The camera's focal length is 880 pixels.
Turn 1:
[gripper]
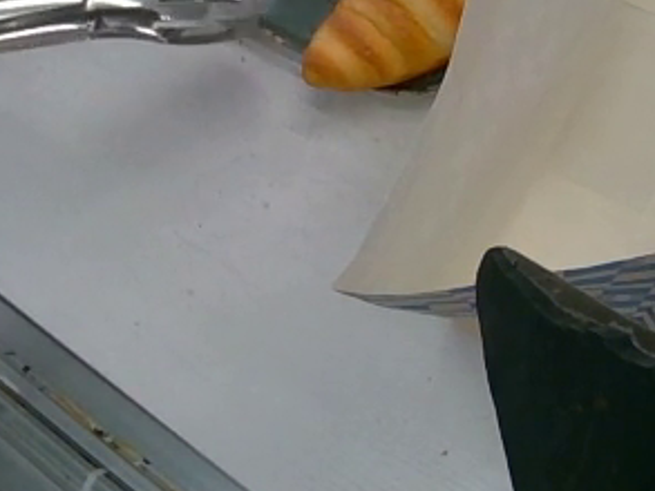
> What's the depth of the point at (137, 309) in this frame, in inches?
About 20.1 inches
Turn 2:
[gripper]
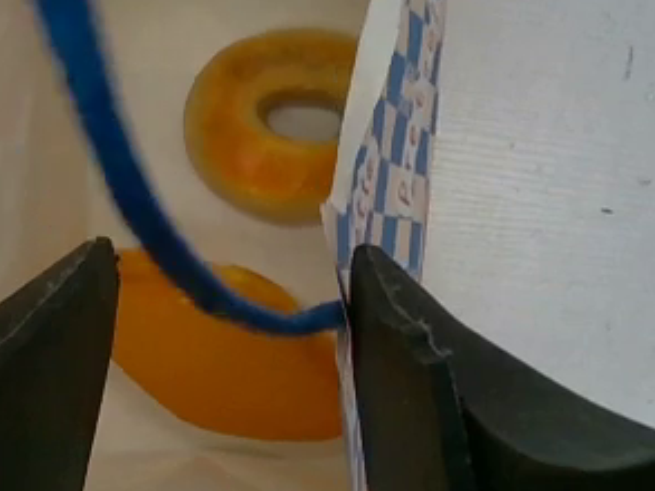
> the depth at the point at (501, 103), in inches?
About 16.0 inches
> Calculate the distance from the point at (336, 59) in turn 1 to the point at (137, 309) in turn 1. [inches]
About 7.4 inches
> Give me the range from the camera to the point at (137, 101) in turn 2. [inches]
About 16.1 inches
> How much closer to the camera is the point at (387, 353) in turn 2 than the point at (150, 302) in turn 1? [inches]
15.7 inches
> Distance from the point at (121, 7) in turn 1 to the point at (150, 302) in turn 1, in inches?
About 7.3 inches
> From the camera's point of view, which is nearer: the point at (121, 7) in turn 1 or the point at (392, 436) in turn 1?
The point at (121, 7) in turn 1
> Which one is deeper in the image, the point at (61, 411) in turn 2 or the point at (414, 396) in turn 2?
The point at (61, 411) in turn 2
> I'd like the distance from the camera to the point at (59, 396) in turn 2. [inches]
About 4.4 inches
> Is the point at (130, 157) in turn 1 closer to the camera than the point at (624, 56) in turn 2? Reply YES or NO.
NO
